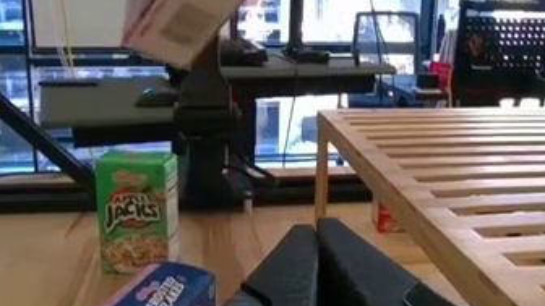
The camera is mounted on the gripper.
### please estimate depth for the point at (514, 23)
(A) 366.8 centimetres
(B) 251.7 centimetres
(B)

### At what distance from the camera does the point at (201, 293) appear?
(A) 81.8 centimetres
(B) 28.6 centimetres
(C) 138.3 centimetres
(D) 48.3 centimetres
(B)

### Check whether the distance from the camera to the point at (195, 17) is below 14 centimetres.
(A) Yes
(B) No
(B)

### Let me know the depth of the point at (346, 127).
(A) 7.7 centimetres
(B) 46.4 centimetres
(C) 25.5 centimetres
(D) 14.0 centimetres
(B)

### Between the point at (201, 293) and the point at (42, 65), what's the distance?
(A) 179.8 centimetres
(B) 325.8 centimetres
(B)

### Next, the distance between the point at (80, 190) and the point at (346, 127).
(A) 44.4 centimetres
(B) 26.4 centimetres
(A)

